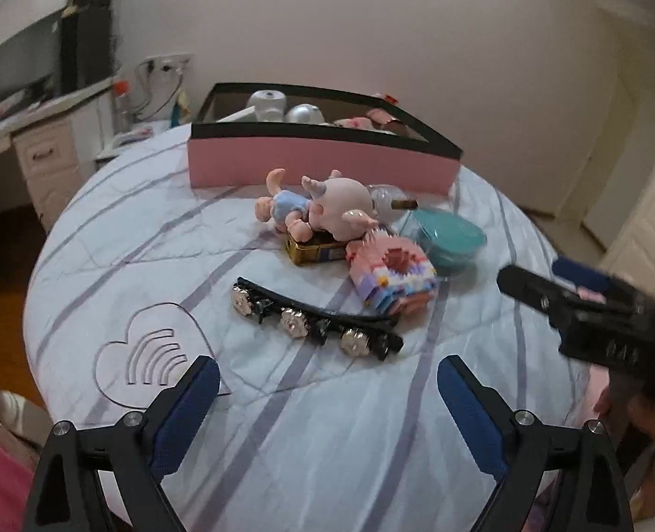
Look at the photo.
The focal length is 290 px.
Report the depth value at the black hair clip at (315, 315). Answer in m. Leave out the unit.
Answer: 0.143
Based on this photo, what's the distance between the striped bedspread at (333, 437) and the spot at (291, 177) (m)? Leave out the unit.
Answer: 0.217
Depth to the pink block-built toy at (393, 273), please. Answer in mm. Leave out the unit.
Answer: 161
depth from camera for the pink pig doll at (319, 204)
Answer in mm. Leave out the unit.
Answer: 171
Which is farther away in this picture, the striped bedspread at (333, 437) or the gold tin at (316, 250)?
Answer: gold tin
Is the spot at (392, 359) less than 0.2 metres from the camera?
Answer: Yes.
